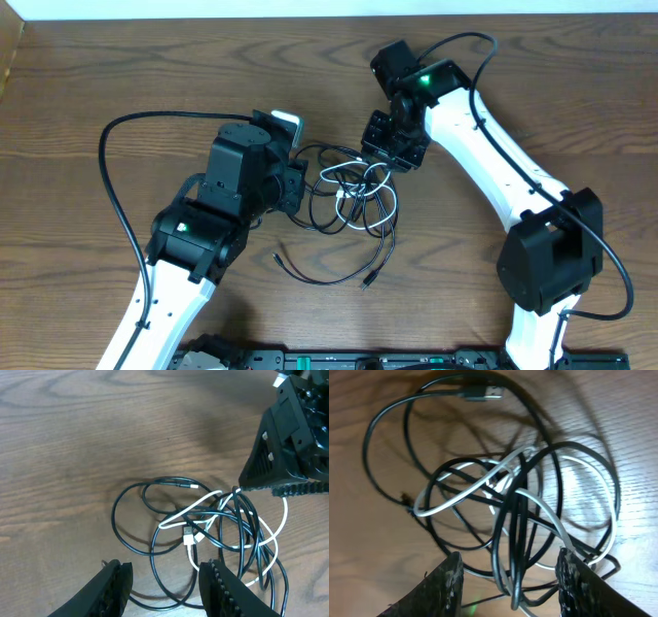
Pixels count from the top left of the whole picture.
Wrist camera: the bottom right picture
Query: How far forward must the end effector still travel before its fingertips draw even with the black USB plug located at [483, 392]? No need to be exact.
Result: 5 in
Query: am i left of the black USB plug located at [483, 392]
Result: No
